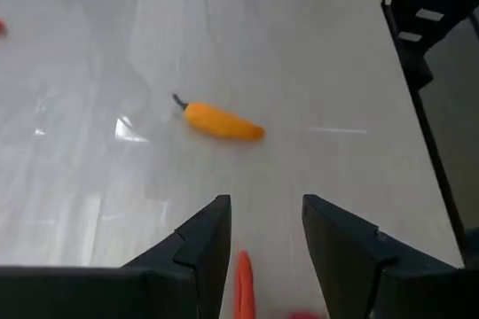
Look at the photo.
Operator: What lateral and vertical jog brings the TCP onto the line toward the orange fruit at pixel 222,121? Round it. Reply in plain English.
Robot: Move 2 cm to the left and 2 cm up.
Operator: To line the tool tip up with the thin orange-red stick at pixel 244,283, do you move up or down in the image? Reply in plain English.
Robot: Down, toward the thin orange-red stick at pixel 244,283.
Operator: Camera-to-thin orange-red stick at pixel 244,283 range? Round it. Reply in plain English.
Robot: Its depth is about 16 cm.
Operator: How far away from the viewer does the orange fruit at pixel 222,121 sit? Round it. Reply in plain English.
Robot: Somewhere near 19 cm.
